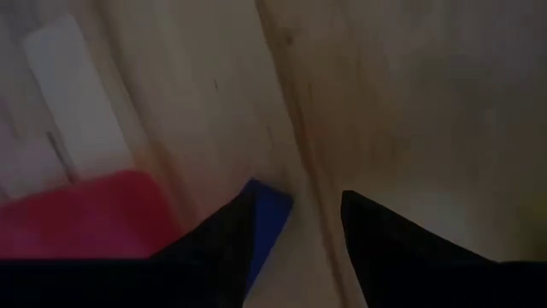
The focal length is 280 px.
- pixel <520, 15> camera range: 0.102 m.
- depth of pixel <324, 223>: 0.141 m.
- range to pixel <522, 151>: 0.113 m.
